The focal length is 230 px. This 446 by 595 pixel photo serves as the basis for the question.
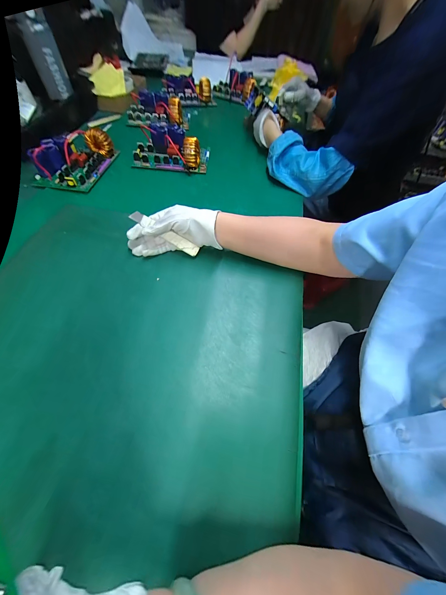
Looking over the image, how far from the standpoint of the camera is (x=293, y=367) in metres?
0.328

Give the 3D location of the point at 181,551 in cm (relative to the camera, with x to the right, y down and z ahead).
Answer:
(-4.0, 25.0, 22.5)

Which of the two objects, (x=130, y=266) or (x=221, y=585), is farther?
(x=130, y=266)

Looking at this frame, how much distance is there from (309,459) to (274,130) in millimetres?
754

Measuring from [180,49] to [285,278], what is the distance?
131.3 centimetres

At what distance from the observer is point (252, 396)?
31.2cm

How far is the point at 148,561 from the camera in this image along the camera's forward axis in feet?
0.721

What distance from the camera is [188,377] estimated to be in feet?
1.045

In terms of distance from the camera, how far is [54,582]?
0.542 ft

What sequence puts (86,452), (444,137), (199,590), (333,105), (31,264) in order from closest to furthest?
(199,590) < (86,452) < (31,264) < (333,105) < (444,137)

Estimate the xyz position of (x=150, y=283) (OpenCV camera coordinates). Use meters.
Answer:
(-0.129, -0.024, 0.403)

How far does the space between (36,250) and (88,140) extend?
331mm

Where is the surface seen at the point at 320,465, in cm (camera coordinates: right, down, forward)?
(16.4, 28.2, 38.3)

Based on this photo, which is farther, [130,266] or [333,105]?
[333,105]

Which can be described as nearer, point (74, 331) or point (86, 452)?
point (86, 452)

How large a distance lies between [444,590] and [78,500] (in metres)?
0.328

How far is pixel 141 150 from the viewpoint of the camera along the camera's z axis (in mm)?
606

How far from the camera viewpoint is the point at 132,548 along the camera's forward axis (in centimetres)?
22.5

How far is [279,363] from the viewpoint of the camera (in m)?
0.332

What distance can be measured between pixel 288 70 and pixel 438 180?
896 mm

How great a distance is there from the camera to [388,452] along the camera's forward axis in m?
0.248

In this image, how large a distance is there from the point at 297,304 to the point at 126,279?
301 millimetres

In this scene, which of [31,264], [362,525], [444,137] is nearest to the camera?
[362,525]
